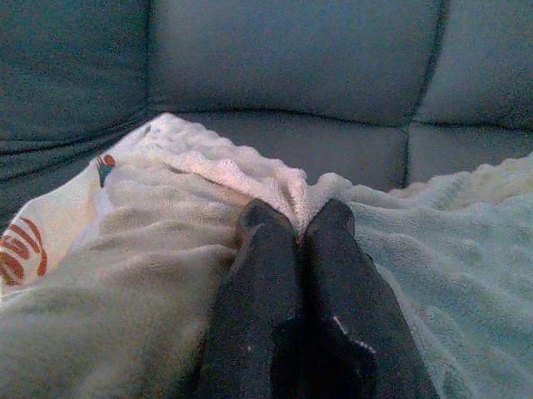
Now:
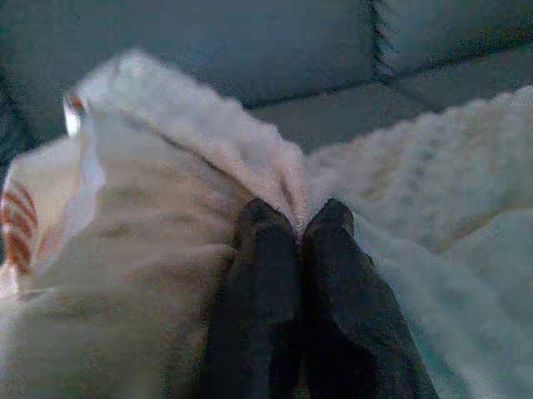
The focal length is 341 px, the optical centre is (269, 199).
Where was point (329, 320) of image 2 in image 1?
on the gripper
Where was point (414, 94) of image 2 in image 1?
hidden
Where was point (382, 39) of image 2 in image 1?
hidden
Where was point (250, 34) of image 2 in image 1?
hidden
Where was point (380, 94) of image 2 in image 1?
hidden
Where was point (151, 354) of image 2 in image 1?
on the gripper
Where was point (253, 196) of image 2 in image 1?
moved
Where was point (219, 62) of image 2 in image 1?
hidden
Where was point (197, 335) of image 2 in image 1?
on the gripper
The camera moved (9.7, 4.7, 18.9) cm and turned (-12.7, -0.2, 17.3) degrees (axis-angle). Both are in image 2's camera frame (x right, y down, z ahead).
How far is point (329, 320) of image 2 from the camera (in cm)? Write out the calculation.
Match in image 1: it moves with the camera, so can't triangulate
Estimated depth ≈ 5.8 cm
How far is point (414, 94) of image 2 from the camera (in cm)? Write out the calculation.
Match in image 1: hidden, so can't triangulate
Estimated depth ≈ 48.3 cm
